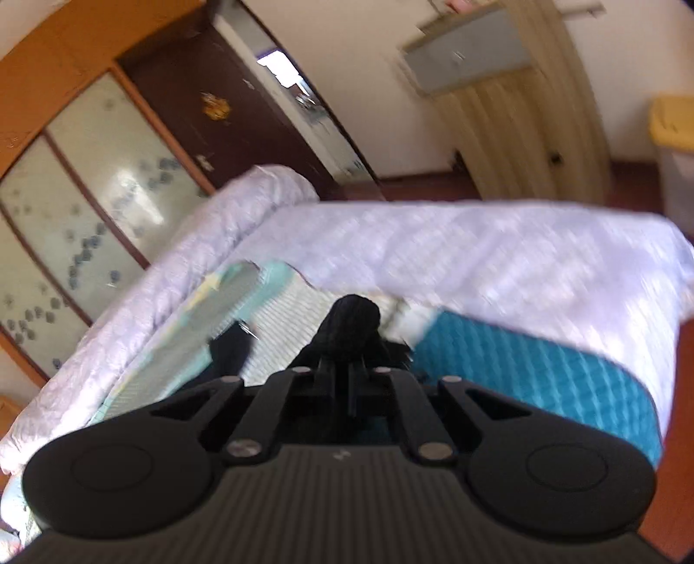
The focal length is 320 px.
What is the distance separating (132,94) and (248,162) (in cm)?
97.5

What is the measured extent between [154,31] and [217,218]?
67.56 inches

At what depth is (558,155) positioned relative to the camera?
2.147 ft

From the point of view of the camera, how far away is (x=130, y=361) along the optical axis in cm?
89.0

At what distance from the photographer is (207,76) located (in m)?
1.824

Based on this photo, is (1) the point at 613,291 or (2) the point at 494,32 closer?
(1) the point at 613,291

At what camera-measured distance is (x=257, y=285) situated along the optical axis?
22.70 inches

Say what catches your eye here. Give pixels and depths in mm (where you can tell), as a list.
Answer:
- wardrobe (87, 182): 1546 mm
- black pants (354, 326)
- lilac bedspread (499, 256): 260 mm

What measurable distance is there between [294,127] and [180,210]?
39.64 inches

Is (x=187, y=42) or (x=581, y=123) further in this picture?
(x=187, y=42)

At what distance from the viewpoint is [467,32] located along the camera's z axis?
0.572m

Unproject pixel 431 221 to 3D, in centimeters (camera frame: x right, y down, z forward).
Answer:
(10.8, -6.9, 38.0)

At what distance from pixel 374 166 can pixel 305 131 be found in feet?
2.352

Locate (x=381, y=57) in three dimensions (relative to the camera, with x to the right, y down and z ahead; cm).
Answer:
(17.5, -96.4, 117.2)

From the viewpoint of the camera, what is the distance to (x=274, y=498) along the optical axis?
0.043 metres

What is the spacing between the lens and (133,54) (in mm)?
1420

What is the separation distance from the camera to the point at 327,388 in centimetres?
9.3

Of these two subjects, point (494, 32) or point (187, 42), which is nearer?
point (494, 32)
